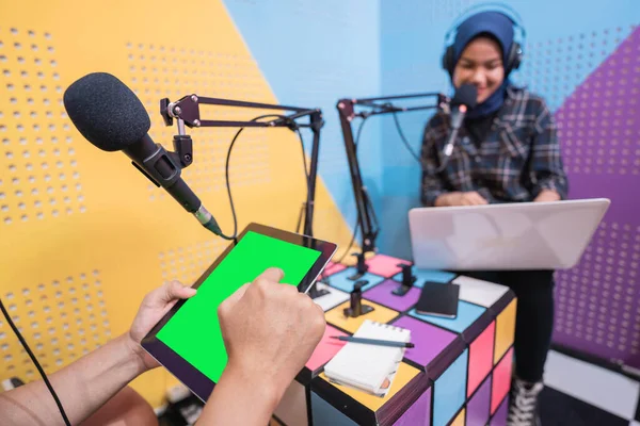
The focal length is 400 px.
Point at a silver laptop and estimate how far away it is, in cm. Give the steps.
Location: (505, 234)
Edges: (411, 241), (596, 226)
Apparent size = √((596 − 411)² + (241 − 226)²) = 186 px
Actual size ≈ 30.9 cm
Distance = focal length × actual size ÷ apparent size = 400 × 30.9 ÷ 186 = 66.5 cm
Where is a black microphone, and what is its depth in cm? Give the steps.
Location: (128, 136)
Edges: (77, 81), (222, 234)
Apparent size = √((222 − 77)² + (234 − 81)²) = 211 px
Actual size ≈ 21.7 cm
Distance = focal length × actual size ÷ apparent size = 400 × 21.7 ÷ 211 = 41.1 cm
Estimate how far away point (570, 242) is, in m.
0.647
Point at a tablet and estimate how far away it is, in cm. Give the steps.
Location: (214, 285)
Edges: (161, 364), (298, 234)
Apparent size = √((298 − 161)² + (364 − 234)²) = 189 px
Actual size ≈ 23.7 cm
Distance = focal length × actual size ÷ apparent size = 400 × 23.7 ÷ 189 = 50.2 cm
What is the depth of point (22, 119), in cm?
57.8
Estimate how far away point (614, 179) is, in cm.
90.3
